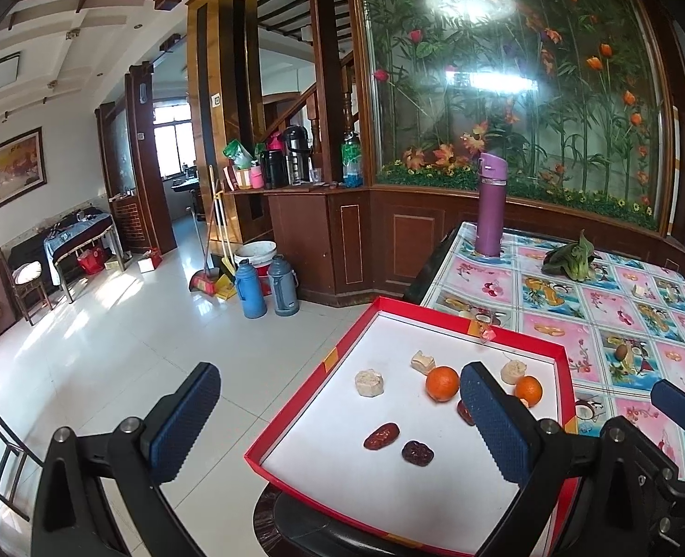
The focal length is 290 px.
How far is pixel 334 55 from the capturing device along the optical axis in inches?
52.01

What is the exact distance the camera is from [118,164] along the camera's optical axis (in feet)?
9.88

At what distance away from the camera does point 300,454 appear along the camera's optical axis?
0.21 metres

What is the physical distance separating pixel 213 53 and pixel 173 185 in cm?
293.7

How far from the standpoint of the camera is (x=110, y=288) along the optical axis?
2.26 metres

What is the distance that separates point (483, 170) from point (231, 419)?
4.137 feet

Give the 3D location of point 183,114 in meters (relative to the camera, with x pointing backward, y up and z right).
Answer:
(-4.105, 3.120, -2.977)

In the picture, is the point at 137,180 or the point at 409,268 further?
the point at 137,180

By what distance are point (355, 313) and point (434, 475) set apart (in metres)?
1.54

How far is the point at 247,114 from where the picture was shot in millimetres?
1803

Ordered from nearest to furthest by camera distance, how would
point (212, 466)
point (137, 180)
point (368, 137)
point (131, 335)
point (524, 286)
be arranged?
point (524, 286) → point (212, 466) → point (368, 137) → point (131, 335) → point (137, 180)

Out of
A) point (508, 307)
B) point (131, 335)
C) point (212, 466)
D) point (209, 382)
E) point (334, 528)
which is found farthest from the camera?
point (131, 335)

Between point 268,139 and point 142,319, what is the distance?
5.420 feet

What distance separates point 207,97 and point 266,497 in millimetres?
2311

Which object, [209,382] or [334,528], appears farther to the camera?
[334,528]

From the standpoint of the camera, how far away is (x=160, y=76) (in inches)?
121.04

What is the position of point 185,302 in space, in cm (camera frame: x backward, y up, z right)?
(-196.1, -18.0, -121.7)

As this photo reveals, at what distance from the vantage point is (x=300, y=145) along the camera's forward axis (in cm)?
169.8

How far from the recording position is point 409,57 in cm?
114.2

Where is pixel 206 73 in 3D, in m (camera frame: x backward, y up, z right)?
(-1.556, 1.551, -1.014)

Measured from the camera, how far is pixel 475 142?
118.0 cm

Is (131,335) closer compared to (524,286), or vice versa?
(524,286)

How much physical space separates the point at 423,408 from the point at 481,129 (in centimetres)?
140.7
